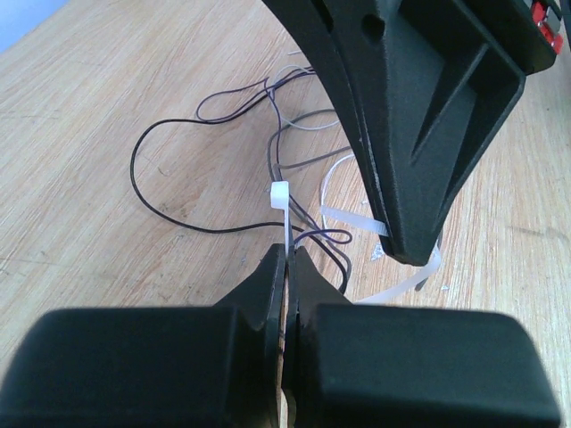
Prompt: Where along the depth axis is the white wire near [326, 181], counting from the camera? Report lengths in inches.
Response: 12.1 inches

